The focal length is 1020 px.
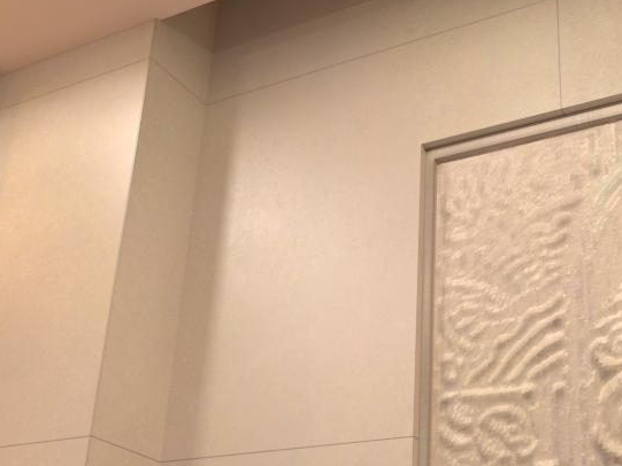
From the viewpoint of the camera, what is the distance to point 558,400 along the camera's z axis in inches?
49.4

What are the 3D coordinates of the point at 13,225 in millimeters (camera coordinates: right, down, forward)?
(-492, -11, 1708)

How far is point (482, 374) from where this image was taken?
133 cm

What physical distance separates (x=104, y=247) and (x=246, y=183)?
26 centimetres

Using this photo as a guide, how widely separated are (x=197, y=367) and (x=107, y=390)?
6.2 inches

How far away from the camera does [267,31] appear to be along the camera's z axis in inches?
71.2

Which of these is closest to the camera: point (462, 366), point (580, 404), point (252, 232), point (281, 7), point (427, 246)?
point (580, 404)

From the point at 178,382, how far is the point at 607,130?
2.41 feet

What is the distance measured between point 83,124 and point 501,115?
0.70m

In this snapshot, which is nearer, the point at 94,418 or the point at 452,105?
the point at 94,418

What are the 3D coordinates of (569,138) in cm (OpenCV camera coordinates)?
(36, -13, 141)

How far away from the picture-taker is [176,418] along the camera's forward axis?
1542mm

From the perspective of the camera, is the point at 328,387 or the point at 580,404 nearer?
the point at 580,404

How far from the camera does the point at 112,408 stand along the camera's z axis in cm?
146

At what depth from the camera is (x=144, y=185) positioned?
63.9 inches

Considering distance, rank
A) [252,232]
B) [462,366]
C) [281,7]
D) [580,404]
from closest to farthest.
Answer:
[580,404] → [462,366] → [252,232] → [281,7]

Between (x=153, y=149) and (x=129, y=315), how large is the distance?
29 centimetres

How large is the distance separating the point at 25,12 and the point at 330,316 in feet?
2.48

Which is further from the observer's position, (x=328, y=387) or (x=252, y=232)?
(x=252, y=232)

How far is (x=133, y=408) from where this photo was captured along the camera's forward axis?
4.91 ft

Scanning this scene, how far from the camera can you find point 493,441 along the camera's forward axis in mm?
1280

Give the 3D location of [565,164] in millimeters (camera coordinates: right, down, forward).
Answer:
(349, -94, 1398)

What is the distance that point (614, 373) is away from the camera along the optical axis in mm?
1234
